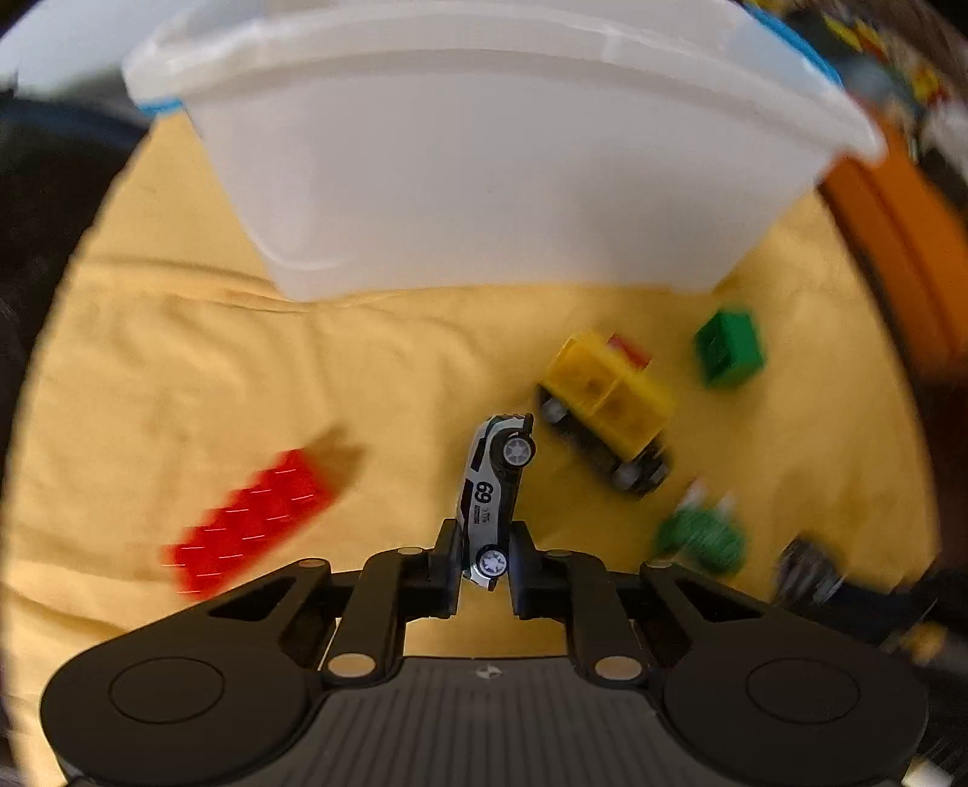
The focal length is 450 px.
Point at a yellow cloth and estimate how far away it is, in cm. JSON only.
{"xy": [173, 373], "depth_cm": 18.0}
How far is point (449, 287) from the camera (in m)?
0.21
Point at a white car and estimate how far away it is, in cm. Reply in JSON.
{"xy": [502, 449], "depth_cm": 13.4}
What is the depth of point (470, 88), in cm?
10.0
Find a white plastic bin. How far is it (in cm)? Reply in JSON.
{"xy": [385, 143], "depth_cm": 11.8}
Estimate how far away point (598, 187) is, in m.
0.15
